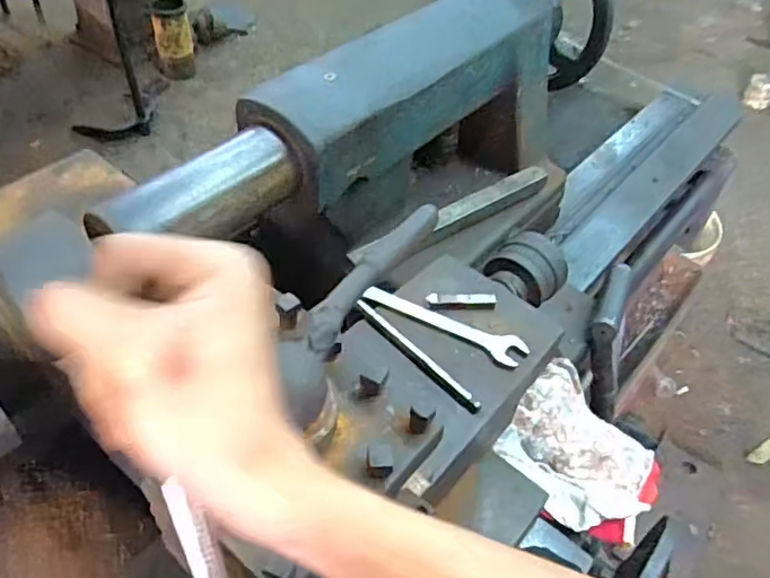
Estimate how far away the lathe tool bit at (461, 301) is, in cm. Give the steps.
Endpoints: (425, 300), (496, 300)
Physical span ≈ 6.2 cm
Span in pixels = 496 - 425 = 71 px
Focal length ≈ 650 px
Distance from the camera = focal length * physical span / span in pixels = 650 * 6.2 / 71 = 56.8 cm
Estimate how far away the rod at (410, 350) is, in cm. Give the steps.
Endpoints: (356, 303), (479, 410)
Physical span ≈ 13.3 cm
Span in pixels = sqrt((479 - 356)^2 + (410 - 303)^2) = 163 px
Distance from the camera = focal length * physical span / span in pixels = 650 * 13.3 / 163 = 53.0 cm
